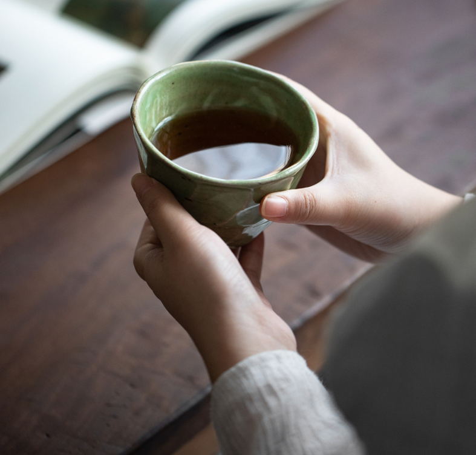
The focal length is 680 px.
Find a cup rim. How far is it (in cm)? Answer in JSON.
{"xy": [214, 180], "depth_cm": 29.8}
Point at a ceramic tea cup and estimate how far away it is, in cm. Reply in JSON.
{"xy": [222, 93], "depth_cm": 36.2}
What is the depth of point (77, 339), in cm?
38.3
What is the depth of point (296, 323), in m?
0.402
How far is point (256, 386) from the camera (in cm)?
29.0
